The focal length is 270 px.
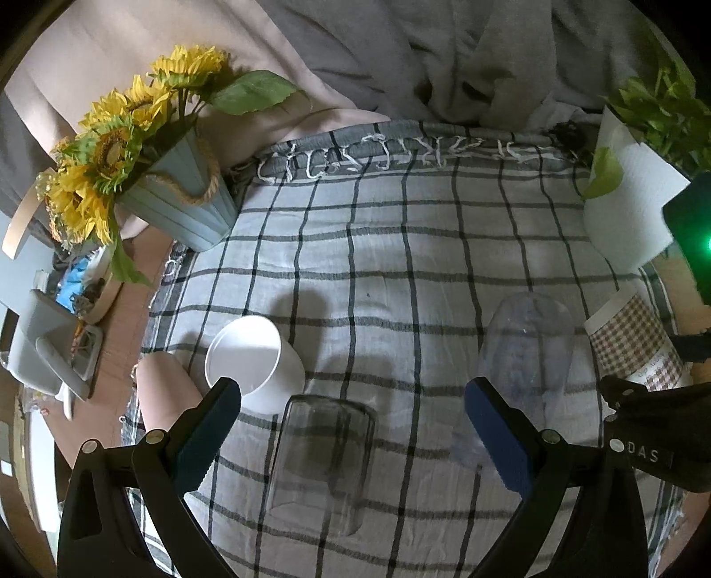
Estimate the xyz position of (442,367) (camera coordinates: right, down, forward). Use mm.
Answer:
(74, 53, 212)

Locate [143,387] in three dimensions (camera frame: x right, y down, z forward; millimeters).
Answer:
(-204, 83, 200)

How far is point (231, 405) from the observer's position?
9.3 cm

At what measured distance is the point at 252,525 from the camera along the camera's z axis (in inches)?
6.97

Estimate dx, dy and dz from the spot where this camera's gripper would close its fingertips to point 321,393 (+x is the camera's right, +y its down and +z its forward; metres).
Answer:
(-0.026, 0.043, 0.092)

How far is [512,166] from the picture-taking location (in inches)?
11.28

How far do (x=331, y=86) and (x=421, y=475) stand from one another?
1.576 feet

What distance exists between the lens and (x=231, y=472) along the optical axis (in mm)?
206

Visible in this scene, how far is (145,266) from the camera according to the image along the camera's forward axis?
403 mm

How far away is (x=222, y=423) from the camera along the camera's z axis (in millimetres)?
85

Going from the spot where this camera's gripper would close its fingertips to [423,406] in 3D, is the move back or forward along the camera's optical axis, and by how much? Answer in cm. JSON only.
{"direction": "forward", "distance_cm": 7.0}

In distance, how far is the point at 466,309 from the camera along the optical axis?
0.750 feet

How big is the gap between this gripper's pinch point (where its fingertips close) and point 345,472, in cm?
10.1

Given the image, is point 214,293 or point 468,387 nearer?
point 468,387

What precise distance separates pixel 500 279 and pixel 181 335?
0.36 m

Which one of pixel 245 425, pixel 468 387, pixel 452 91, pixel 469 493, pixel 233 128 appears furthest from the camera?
pixel 233 128

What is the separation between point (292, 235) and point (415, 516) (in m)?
0.32

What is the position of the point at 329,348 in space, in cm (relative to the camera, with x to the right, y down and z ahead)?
(-2.1, 4.1, 24.3)

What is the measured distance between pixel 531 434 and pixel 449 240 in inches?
9.03

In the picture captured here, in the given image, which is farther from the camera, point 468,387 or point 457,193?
point 457,193

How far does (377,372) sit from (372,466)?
0.08 m

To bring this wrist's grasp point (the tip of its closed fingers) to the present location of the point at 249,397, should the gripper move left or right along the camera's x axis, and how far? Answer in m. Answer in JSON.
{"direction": "left", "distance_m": 0.070}

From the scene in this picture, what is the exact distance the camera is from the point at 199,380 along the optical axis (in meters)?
0.26

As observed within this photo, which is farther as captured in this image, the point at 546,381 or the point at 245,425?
the point at 245,425

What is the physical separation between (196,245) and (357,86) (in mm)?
328

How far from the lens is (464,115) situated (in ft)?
0.92

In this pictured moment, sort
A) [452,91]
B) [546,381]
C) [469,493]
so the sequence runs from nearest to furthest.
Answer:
[469,493]
[546,381]
[452,91]
